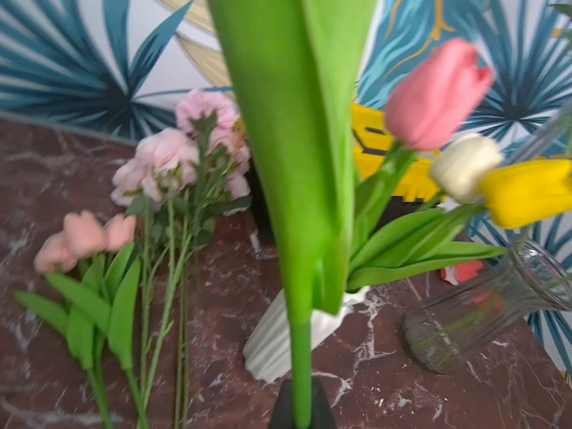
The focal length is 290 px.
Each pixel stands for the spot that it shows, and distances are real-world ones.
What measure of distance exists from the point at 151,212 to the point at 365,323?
1.142ft

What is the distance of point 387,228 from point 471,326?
27.1 cm

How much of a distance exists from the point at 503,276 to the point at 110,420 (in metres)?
0.441

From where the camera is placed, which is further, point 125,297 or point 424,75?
point 125,297

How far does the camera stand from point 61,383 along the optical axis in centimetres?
26.9

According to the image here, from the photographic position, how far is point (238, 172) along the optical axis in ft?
1.418

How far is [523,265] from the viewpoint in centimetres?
31.3

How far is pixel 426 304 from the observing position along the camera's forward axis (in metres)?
0.431

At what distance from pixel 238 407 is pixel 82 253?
0.224m

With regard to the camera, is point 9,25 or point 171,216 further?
point 9,25

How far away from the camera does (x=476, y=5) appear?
0.482 m

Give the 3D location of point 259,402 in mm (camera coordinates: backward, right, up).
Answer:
(-318, -29, -197)

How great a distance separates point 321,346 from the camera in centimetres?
39.2

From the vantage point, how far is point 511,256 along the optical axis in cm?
32.8

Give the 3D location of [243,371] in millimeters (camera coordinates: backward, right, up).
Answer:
(-333, -49, -171)

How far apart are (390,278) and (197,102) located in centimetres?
31.7

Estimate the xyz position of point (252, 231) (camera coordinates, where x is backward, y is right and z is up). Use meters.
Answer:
(-0.475, -0.052, -0.026)

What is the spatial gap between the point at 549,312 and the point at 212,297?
31.10 inches

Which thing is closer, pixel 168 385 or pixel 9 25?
pixel 168 385

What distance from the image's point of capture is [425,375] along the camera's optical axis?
431mm

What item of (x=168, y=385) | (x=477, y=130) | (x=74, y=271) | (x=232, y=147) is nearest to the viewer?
(x=168, y=385)

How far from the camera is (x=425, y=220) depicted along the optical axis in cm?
20.4

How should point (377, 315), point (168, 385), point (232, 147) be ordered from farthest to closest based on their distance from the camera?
1. point (377, 315)
2. point (232, 147)
3. point (168, 385)
